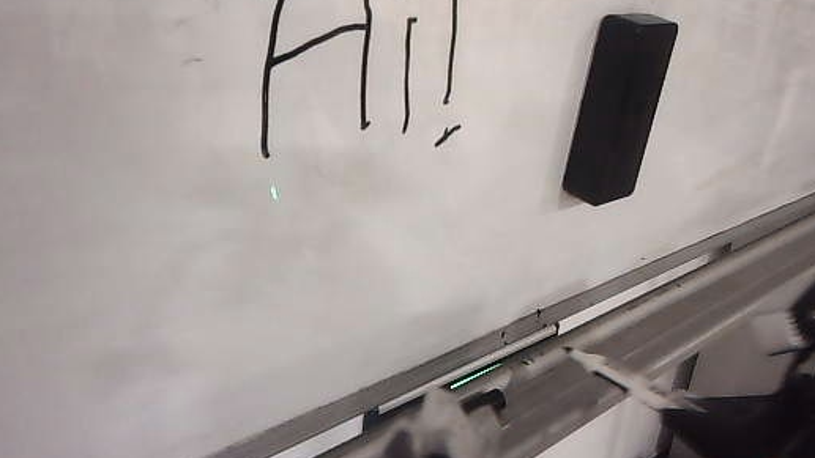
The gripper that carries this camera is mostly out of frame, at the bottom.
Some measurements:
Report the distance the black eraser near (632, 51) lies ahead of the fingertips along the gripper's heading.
35.1 cm
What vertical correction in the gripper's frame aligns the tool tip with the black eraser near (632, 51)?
down by 7.0 cm
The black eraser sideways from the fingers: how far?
right by 9.7 cm
